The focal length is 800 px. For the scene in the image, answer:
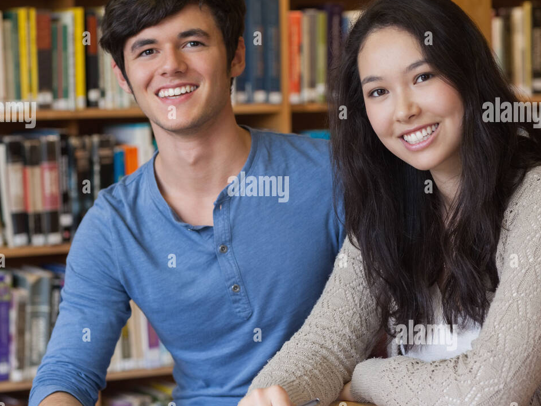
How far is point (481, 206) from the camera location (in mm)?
1245

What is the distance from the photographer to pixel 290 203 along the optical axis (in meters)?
1.57

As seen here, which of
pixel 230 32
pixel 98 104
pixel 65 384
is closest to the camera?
pixel 65 384

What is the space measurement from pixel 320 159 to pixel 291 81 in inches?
43.1

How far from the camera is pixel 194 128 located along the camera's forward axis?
1554 millimetres

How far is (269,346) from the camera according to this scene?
4.95 feet

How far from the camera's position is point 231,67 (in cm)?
168

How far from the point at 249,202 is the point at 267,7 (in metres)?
1.23

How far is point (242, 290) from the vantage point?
149 centimetres

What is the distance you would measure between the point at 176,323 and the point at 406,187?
1.66 feet

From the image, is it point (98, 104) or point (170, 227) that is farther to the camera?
point (98, 104)

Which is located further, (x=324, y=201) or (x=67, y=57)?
(x=67, y=57)

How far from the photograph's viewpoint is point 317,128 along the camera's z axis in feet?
9.72

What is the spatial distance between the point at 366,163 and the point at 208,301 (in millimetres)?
391

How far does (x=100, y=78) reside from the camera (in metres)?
2.47

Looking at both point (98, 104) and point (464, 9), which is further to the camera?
point (98, 104)

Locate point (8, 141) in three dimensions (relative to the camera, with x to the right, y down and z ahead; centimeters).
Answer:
(-77, -18, 234)

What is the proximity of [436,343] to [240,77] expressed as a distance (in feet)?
4.96

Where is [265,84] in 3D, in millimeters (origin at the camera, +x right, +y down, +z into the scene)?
(-15, -388, 2627)

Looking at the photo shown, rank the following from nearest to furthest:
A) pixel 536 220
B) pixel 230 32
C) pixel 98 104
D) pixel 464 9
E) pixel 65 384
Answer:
pixel 536 220 < pixel 65 384 < pixel 230 32 < pixel 464 9 < pixel 98 104

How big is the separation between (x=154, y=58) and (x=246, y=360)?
618 mm

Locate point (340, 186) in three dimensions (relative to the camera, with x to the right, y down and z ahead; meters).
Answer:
(0.13, -0.03, 1.49)

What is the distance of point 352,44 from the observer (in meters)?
1.42
